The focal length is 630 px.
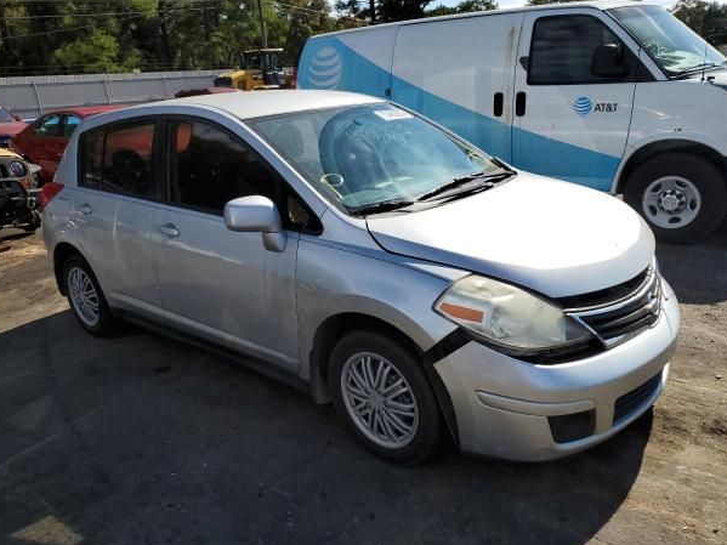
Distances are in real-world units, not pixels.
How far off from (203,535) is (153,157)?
2331 mm

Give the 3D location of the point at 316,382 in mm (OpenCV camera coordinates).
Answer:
(-243, 568, 3243)

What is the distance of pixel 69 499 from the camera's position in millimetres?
3018

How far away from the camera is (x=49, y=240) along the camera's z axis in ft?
16.4

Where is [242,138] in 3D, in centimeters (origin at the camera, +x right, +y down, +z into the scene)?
(-65, -72, 340)

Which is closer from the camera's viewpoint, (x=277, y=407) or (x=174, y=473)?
(x=174, y=473)

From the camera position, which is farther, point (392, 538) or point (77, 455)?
point (77, 455)

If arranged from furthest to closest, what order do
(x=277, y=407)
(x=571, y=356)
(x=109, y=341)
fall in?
1. (x=109, y=341)
2. (x=277, y=407)
3. (x=571, y=356)

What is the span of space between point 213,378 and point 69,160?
209cm

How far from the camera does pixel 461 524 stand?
2.65 metres

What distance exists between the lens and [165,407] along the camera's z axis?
381 centimetres

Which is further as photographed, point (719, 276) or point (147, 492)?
point (719, 276)

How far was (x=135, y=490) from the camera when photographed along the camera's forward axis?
304 centimetres

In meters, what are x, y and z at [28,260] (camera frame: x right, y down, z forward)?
(-3.98, -0.14, 7.46)

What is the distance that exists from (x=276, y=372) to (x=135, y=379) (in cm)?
130

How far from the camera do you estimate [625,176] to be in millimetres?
6124

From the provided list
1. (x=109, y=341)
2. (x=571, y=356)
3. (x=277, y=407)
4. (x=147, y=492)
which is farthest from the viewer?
(x=109, y=341)

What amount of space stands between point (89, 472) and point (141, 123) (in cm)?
220

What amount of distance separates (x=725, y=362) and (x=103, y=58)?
4826 cm

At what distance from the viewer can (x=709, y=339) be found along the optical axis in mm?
4145

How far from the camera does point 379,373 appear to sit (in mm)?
2948

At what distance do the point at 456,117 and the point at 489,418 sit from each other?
494 cm

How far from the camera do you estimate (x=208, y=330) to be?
3.79 m
